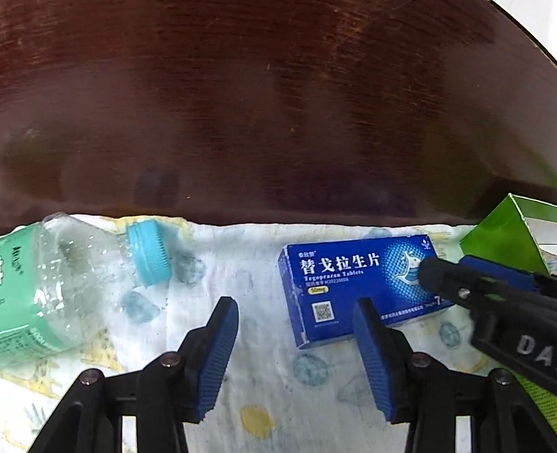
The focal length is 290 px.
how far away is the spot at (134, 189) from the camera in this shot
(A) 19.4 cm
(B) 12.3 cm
B
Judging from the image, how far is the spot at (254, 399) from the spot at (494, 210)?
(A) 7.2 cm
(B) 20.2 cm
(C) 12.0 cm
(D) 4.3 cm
B
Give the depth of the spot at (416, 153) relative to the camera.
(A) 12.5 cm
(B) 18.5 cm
A
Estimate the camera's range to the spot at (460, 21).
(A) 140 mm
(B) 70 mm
B
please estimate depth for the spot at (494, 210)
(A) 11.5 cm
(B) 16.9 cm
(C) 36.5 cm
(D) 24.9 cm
B
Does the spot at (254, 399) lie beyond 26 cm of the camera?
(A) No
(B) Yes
A
